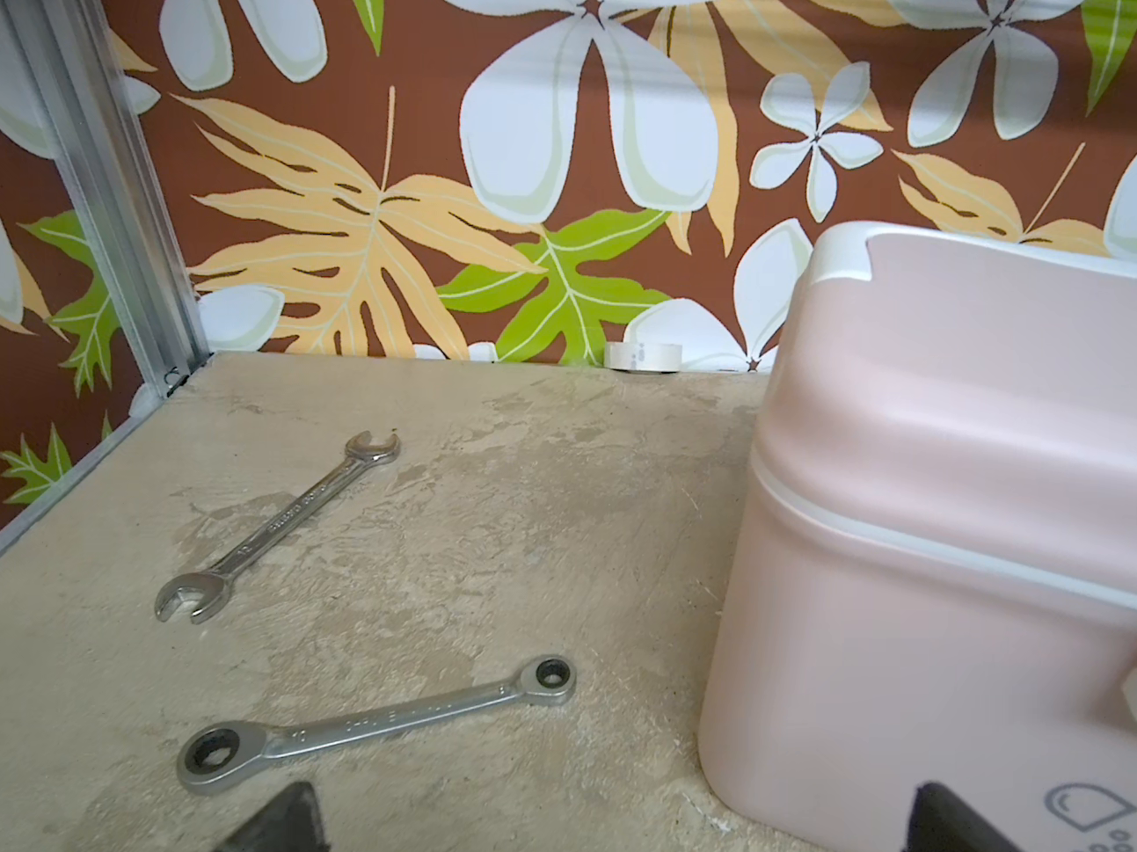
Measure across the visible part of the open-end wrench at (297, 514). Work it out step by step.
Physical size: about 15.0 cm
Edge pixels: (162, 621), (397, 436)
Size in the image = sqrt((397 - 162)^2 + (621 - 436)^2) = 299 px
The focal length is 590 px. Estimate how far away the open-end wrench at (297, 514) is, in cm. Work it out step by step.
Depth = focal length * physical size / size in the image = 590 * 15.0 / 299 = 29.6 cm
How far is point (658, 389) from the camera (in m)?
0.449
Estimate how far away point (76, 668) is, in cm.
23.2
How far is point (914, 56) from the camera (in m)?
0.408
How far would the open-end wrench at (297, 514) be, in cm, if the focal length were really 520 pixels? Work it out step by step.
Depth = focal length * physical size / size in the image = 520 * 15.0 / 299 = 26.1 cm
